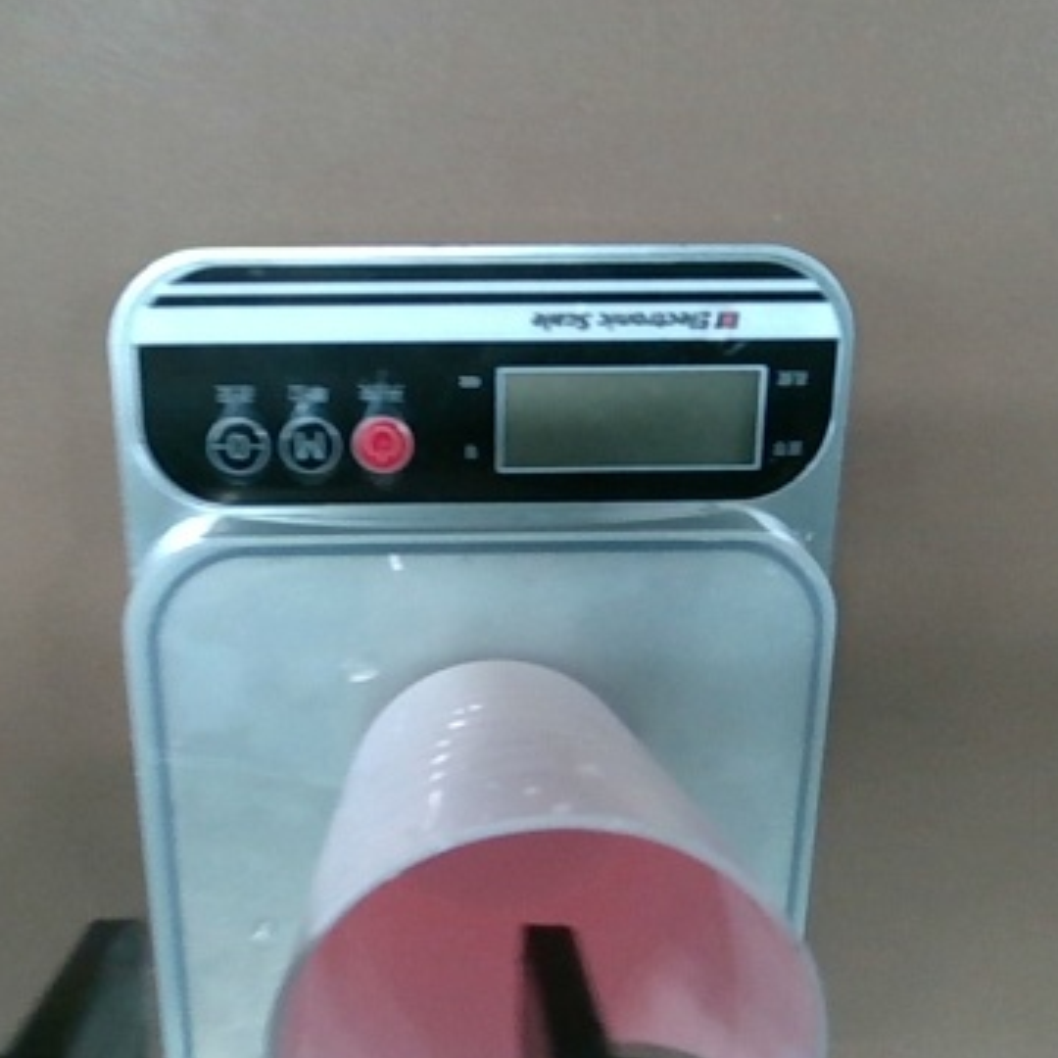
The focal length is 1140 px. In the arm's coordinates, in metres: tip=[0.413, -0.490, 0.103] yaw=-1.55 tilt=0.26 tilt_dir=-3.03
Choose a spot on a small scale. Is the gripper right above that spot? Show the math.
Small scale: at (248, 718)
Where the gripper would land: (331, 983)
Gap right in the picture ~ -0.020 m
Gap up in the picture ~ 0.001 m
Picture right, in the arm's axes = (cos(yaw), sin(yaw)) = (cos(-1.55), sin(-1.55)) = (0.021, -1.000)
Picture up, in the arm's axes = (-sin(yaw), cos(yaw)) = (1.000, 0.021)
Move = gap right * picture right + gap up * picture up = -0.020 * (0.021, -1.000) + 0.001 * (1.000, 0.021) = (0.001, 0.020) m
Target = tip + move = (0.413, -0.490) + (0.001, 0.020) = (0.414, -0.470) m
Length of the move = sqrt(0.001**2 + 0.020**2) = 0.02002 m
Lined up (within 0.02 m)? 0.02002 >= 0.02, so no
